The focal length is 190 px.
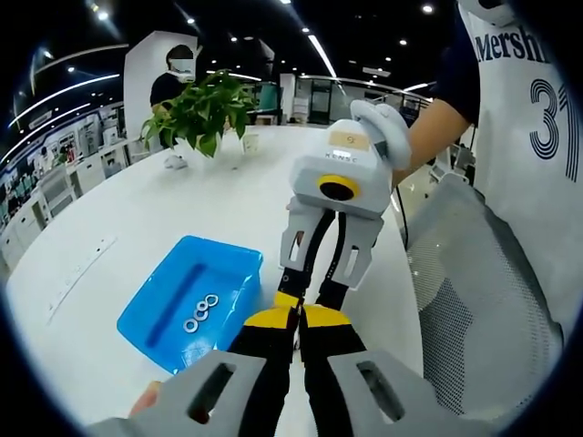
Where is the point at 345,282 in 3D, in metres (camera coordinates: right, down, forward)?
(0.041, 0.051, 0.146)

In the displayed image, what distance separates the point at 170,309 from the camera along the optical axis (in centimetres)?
19.0

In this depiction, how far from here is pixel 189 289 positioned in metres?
0.222

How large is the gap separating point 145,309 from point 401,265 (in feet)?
1.241

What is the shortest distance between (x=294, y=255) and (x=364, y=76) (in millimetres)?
6635

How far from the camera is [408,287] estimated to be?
0.799 feet

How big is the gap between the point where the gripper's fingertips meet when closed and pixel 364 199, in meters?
0.086

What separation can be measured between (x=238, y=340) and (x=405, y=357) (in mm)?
209

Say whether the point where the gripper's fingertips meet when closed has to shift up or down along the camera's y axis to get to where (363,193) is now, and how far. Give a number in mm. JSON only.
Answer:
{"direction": "up", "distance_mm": 76}

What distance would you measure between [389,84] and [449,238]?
6.537 metres

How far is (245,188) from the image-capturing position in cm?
49.0

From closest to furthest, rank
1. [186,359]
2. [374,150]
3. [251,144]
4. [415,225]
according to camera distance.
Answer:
[374,150], [186,359], [415,225], [251,144]

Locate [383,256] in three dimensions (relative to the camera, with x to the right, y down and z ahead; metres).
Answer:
(0.152, 0.063, 0.302)

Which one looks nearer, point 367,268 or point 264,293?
point 367,268

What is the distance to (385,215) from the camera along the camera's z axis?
0.413 metres

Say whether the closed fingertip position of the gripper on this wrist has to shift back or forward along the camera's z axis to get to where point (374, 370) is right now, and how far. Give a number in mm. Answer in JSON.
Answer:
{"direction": "back", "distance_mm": 70}

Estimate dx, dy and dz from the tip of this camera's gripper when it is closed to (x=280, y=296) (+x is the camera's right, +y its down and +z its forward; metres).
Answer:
(-0.016, 0.007, 0.038)

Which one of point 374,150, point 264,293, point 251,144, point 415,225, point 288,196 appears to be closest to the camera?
point 374,150

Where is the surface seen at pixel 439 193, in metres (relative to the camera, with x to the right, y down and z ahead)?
(0.278, -0.050, 0.290)

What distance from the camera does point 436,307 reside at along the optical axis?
0.703 ft

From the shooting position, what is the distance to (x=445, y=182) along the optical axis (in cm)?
27.8

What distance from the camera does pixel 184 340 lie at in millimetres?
160

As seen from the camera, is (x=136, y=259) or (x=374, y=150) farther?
(x=136, y=259)

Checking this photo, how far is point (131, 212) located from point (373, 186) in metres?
0.541

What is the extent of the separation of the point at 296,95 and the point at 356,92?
2001mm

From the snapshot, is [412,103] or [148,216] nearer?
[148,216]

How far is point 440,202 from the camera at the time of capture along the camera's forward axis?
0.939 ft
